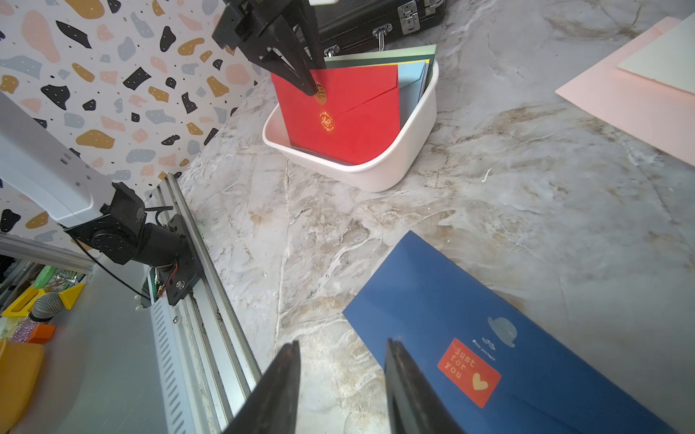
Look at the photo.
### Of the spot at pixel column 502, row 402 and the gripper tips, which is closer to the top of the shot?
The gripper tips

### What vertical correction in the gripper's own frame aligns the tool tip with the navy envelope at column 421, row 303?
Down by 3.1 in

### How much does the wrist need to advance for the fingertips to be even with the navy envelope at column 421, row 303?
About 4.1 in

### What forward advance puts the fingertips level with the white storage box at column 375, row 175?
About 7.4 in

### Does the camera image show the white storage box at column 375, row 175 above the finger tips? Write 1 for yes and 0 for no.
1

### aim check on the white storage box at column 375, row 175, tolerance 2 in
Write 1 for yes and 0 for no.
1

